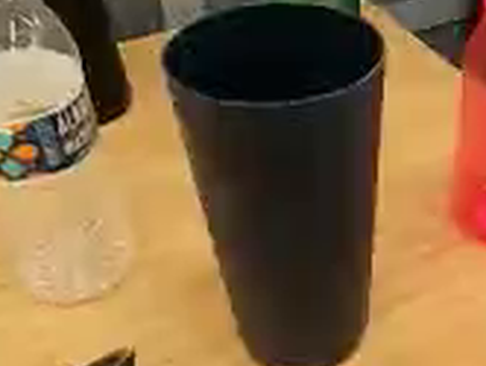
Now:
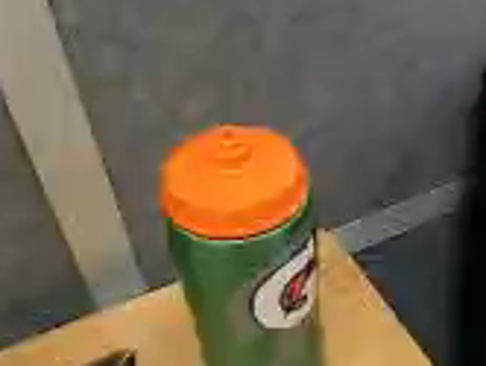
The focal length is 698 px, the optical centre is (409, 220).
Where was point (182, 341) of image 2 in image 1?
hidden
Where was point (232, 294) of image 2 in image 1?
out of view
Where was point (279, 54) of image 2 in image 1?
out of view
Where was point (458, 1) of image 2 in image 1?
out of view
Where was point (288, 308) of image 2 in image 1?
out of view
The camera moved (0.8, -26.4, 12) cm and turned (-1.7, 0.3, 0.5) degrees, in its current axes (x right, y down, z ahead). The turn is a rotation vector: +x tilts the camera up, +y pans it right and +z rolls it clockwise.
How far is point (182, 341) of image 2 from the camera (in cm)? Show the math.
In image 1: hidden, so can't triangulate
Depth by eye ≈ 50.7 cm
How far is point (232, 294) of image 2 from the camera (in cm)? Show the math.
In image 1: out of view, so can't triangulate
Depth by eye ≈ 34.1 cm
